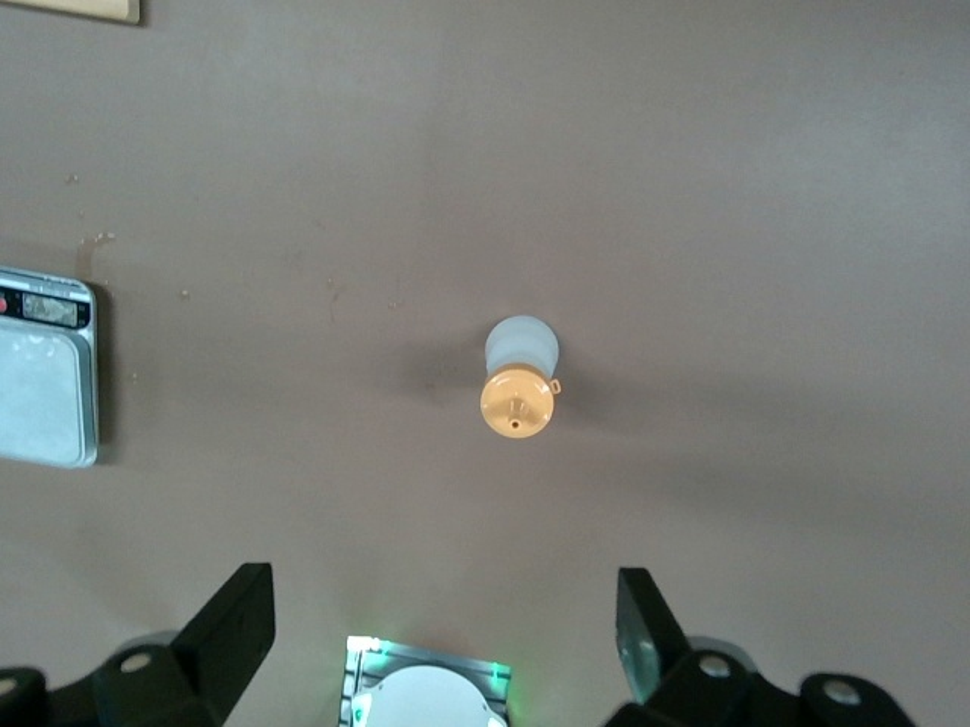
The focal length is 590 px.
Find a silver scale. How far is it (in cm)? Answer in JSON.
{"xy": [41, 365], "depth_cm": 57.6}
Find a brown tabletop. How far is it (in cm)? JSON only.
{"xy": [729, 197], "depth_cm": 52.0}
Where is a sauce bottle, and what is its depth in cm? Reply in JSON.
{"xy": [520, 377], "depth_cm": 41.7}
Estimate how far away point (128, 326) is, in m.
0.60
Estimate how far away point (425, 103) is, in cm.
51.7
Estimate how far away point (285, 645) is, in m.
0.70
